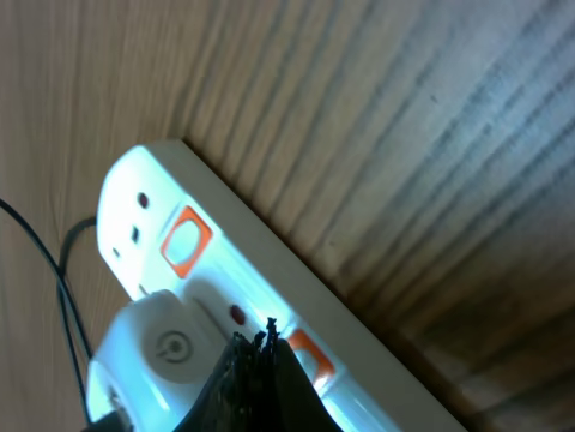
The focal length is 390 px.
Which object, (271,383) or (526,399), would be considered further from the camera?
(526,399)

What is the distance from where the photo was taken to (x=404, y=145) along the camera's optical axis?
0.10 meters

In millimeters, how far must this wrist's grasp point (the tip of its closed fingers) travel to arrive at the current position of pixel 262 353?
13

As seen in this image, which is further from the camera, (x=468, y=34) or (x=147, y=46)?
(x=147, y=46)

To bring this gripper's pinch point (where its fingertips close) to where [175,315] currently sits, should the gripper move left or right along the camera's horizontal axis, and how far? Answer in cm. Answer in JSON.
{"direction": "left", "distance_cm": 2.7}

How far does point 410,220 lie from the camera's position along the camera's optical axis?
0.10 meters

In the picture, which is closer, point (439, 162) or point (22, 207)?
point (439, 162)

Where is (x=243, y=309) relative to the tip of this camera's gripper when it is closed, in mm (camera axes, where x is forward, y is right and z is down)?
(22, -8, -7)

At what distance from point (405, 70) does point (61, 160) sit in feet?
0.76

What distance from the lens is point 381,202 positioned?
0.342 feet

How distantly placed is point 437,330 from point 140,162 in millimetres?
110

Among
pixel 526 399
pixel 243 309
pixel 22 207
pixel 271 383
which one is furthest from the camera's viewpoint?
pixel 22 207

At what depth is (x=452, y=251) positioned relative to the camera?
0.313 ft

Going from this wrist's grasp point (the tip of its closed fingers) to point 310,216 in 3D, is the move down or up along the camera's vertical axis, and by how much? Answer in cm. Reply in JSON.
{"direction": "up", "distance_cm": 3.4}

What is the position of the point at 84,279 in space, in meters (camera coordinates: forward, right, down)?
(0.274, -0.147, 0.046)

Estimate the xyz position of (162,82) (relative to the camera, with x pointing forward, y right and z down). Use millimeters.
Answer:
(153, -50, -53)

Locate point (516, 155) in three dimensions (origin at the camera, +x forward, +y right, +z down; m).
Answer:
(0.082, 0.047, -0.012)

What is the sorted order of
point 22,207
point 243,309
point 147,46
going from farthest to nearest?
point 22,207 > point 147,46 > point 243,309

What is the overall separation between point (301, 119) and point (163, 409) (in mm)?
85

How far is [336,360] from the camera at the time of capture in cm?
10.4

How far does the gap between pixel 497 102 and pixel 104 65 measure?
169mm

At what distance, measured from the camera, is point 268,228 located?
0.13 meters

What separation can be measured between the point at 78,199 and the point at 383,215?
0.21 m

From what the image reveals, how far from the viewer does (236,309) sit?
0.12 metres

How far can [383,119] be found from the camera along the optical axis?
98 millimetres

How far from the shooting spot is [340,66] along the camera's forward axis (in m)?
0.10

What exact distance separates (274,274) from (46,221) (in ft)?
0.86
